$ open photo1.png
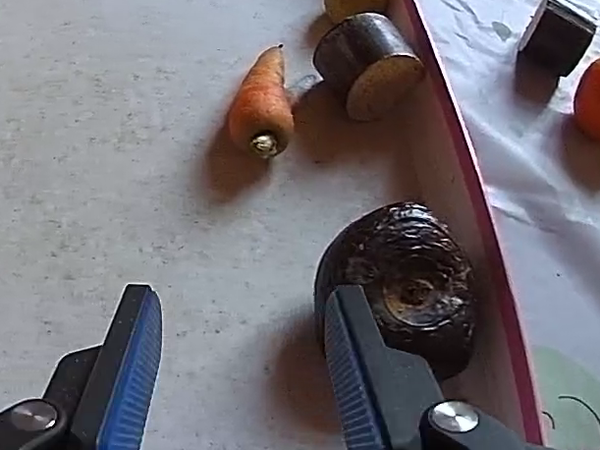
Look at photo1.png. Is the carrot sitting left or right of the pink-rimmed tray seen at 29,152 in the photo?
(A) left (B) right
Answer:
(B) right
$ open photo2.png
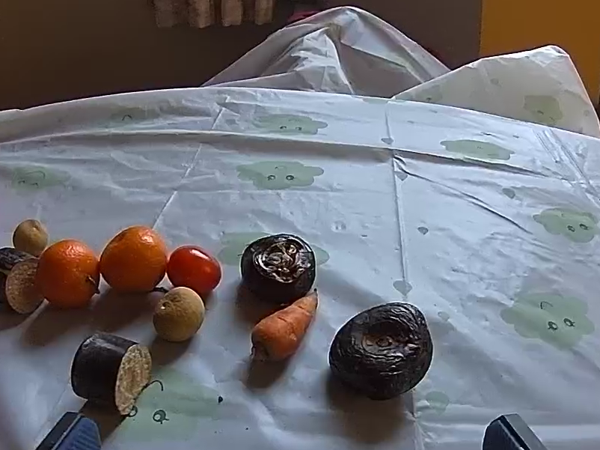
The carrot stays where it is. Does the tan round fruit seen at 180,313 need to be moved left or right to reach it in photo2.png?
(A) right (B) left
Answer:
(A) right
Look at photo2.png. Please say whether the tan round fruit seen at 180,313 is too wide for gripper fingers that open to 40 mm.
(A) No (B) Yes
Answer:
(A) No
